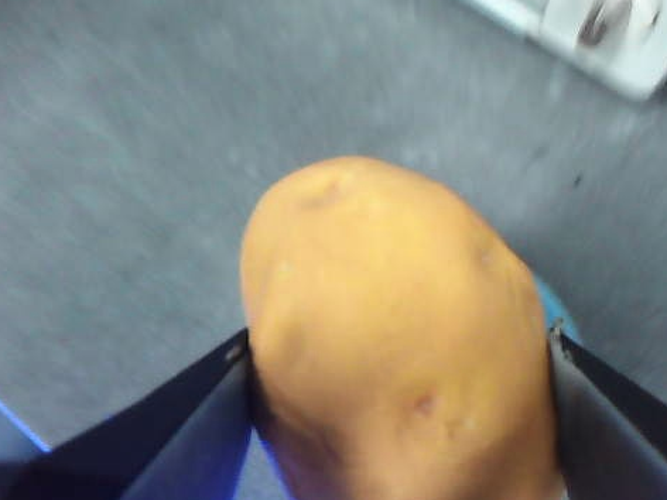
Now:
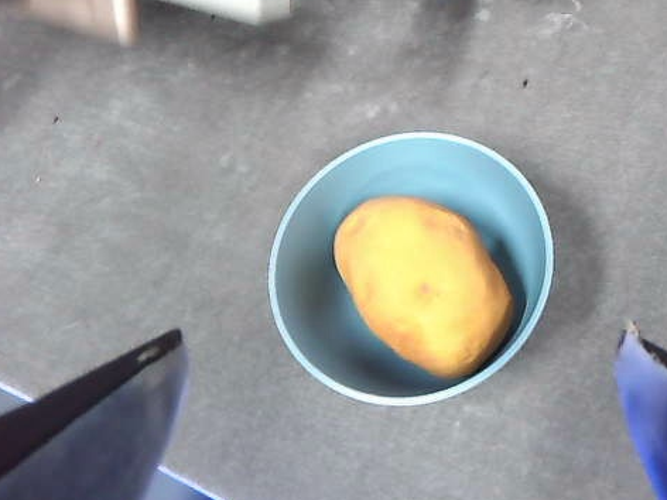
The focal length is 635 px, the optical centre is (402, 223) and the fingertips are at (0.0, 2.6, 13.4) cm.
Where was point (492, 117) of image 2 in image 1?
[534, 208]
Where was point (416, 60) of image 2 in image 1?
[469, 115]
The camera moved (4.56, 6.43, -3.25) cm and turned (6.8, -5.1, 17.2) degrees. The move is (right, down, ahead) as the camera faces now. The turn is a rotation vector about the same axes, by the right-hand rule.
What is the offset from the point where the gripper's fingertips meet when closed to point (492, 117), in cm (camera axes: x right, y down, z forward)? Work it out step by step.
In image 1: (534, 208)
Lens distortion: small
Corrected for the turn = (534, 208) rotated by (-6.8, 5.1, -17.2) degrees = (594, 235)
Shift in y = 235 - 117 = 118 px
Pixels from centre = 235 - 223 = 12 px
Depth = (focal length · move down - pixels from centre · move ahead) / shift = (635 · 6.43 - 12 · (-3.25)) / 118 = (4083.05 - (-39)) / 118 = 4122.05 / 118 = 34.9 cm
Right of the camera = (x - centre x) · depth / focal length = (492 - 402) · 34.9 / 635 = 4.9 cm
Down from the camera = (y - centre y) · depth / focal length = (117 - 223) · 34.9 / 635 = -5.8 cm
From the fingertips = (right, down, depth) - fingertips = (4.9, -5.8, 34.9) - (0.0, 2.6, 13.4) = (4.9, -8.4, 21.5) cm
If I closed now, would that point be between the fingertips? no
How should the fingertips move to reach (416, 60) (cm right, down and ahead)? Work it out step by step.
In image 1: (469, 115)
Lens distortion: small
Corrected for the turn = (469, 115) rotated by (-6.8, 5.1, -17.2) degrees = (501, 166)
Shift in y = 166 - 60 = 106 px
Pixels from centre = 166 - 223 = -57 px
Depth = (focal length · move down - pixels from centre · move ahead) / shift = (635 · 6.43 - (-57) · (-3.25)) / 106 = (4083.05 - 185.25) / 106 = 3897.8 / 106 = 36.8 cm
Right of the camera = (x - centre x) · depth / focal length = (416 - 402) · 36.8 / 635 = 0.8 cm
Down from the camera = (y - centre y) · depth / focal length = (60 - 223) · 36.8 / 635 = -9.4 cm
From the fingertips = (right, down, depth) - fingertips = (0.8, -9.4, 36.8) - (0.0, 2.6, 13.4) = (0.8, -12.0, 23.4) cm
If I closed now, would that point be between the fingertips? no
